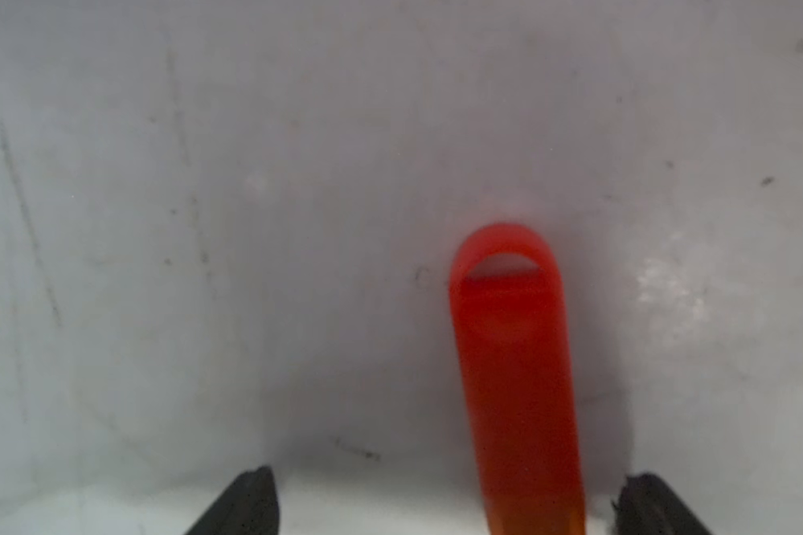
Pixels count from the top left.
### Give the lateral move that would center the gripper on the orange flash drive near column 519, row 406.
Right: 1 centimeter.

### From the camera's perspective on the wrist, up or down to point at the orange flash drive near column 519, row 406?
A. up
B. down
A

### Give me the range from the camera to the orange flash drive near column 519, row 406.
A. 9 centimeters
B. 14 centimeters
A

